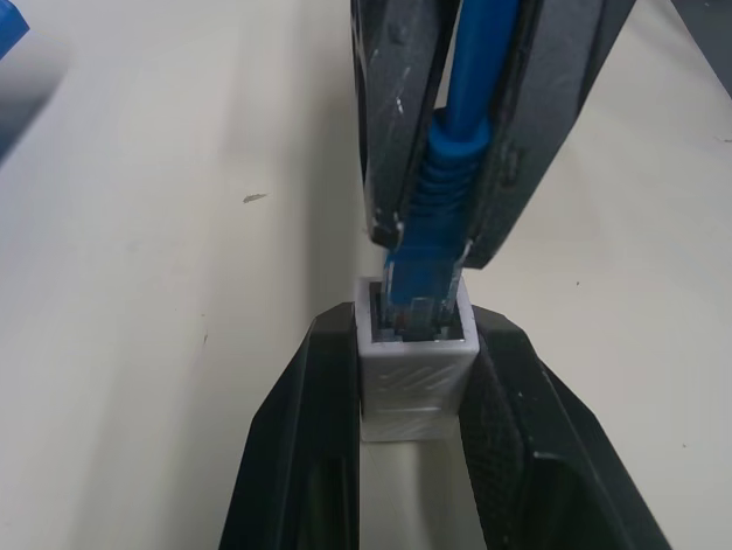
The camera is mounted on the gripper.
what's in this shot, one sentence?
Dark gripper jaws hold a blue cable with a clear plug at the opening of a white coupler, which is held by another pair of dark jaws above a pale surface.

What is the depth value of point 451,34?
51 millimetres

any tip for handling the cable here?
Keep it straight, don't force it

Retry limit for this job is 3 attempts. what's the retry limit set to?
3 attempts

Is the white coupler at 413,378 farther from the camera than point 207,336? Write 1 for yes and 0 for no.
0

